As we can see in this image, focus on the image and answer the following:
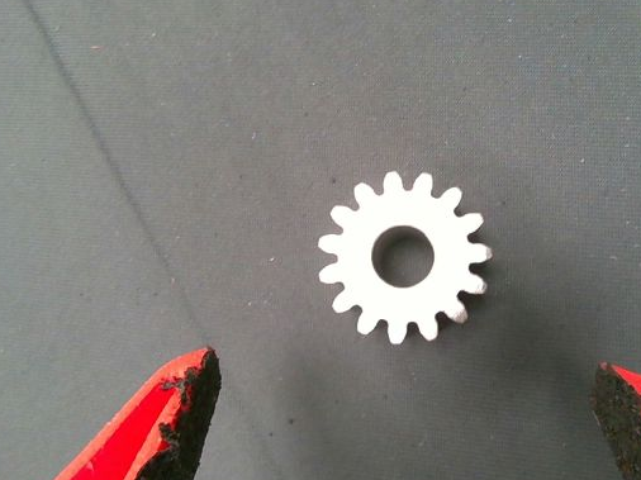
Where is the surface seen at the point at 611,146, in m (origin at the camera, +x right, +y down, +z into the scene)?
(0.082, -0.026, 0.132)

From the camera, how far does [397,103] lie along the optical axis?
5.80 inches

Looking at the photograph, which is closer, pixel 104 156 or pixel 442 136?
pixel 442 136

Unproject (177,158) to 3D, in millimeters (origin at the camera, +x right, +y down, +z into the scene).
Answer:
(-45, -26, 162)

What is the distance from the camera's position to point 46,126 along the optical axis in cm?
17.4

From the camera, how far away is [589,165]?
0.436ft

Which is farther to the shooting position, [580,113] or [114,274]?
[114,274]

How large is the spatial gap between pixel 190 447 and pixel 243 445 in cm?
7.0

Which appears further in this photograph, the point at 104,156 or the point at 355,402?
the point at 104,156

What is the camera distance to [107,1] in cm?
17.5

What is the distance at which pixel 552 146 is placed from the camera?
136 mm

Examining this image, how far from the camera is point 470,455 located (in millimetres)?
131

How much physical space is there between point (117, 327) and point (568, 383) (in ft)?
0.443

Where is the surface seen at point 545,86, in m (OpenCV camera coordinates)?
(0.065, -0.044, 0.138)

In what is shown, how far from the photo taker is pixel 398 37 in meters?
0.150

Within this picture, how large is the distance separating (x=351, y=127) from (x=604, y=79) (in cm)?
7.4

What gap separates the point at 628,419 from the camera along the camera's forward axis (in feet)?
0.257

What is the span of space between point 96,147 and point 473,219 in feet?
0.409

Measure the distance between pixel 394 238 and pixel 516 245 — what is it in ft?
0.115

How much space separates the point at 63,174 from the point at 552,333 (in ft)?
0.529

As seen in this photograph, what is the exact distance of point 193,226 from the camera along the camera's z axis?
0.517 ft
